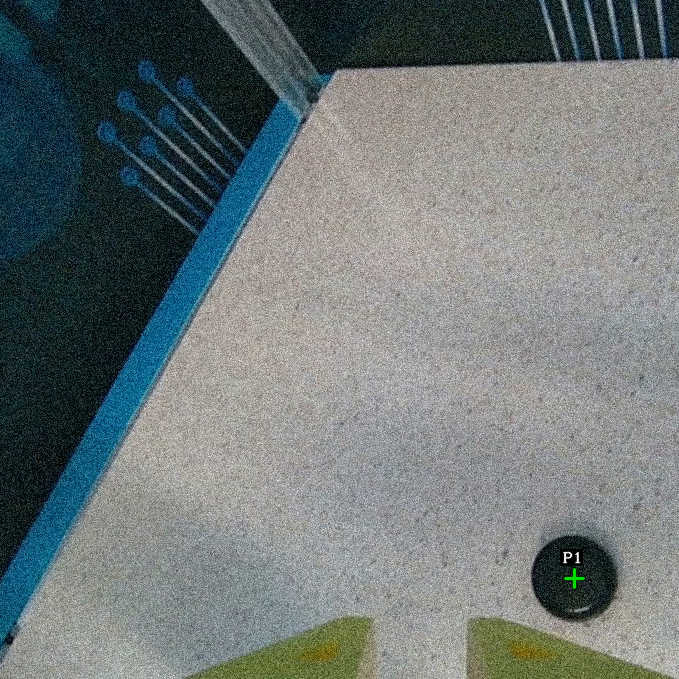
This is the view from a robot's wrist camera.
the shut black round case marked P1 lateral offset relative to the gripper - 9.1 cm to the right
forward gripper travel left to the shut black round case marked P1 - 22.0 cm
